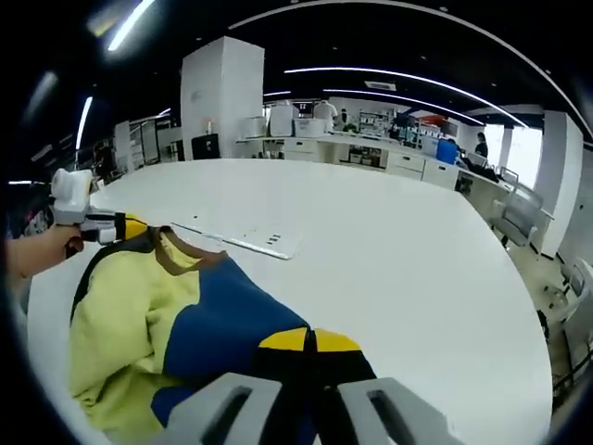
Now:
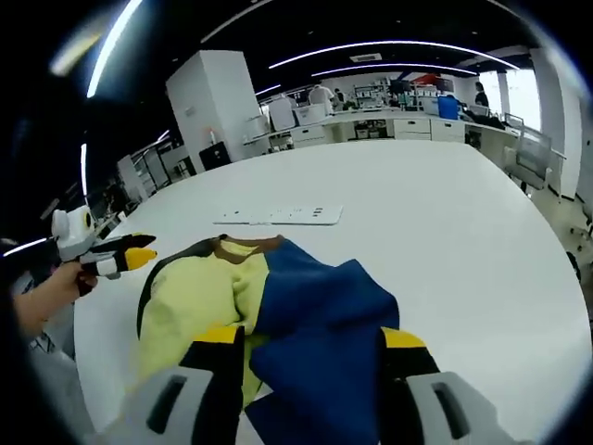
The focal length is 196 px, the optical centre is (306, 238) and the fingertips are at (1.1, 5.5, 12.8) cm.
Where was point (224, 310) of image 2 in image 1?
[137, 339]
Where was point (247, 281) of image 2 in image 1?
[161, 313]
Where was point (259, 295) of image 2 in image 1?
[167, 334]
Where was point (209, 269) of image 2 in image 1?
[134, 279]
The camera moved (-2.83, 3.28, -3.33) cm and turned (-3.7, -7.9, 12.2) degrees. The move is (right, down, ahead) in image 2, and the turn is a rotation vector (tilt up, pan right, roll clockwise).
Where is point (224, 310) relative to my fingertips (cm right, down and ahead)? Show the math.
Match in image 1: (137, 339)
Lens distortion: too large to triangulate
Depth ≈ 15.5 cm
Right of the camera ≈ -7.3 cm
Down from the camera ≈ 6.4 cm
Offset = (right, down, depth) − fingertips = (-7.3, 6.4, 15.5) − (1.1, 5.5, 12.8) = (-8.4, 0.9, 2.7) cm
Between the fingers? no
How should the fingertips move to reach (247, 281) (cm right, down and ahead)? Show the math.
Match in image 1: (161, 313)
Lens distortion: too large to triangulate
Depth ≈ 17.2 cm
Right of the camera ≈ -5.4 cm
Down from the camera ≈ 4.0 cm
Offset = (right, down, depth) − fingertips = (-5.4, 4.0, 17.2) − (1.1, 5.5, 12.8) = (-6.5, -1.5, 4.4) cm
Between the fingers? no
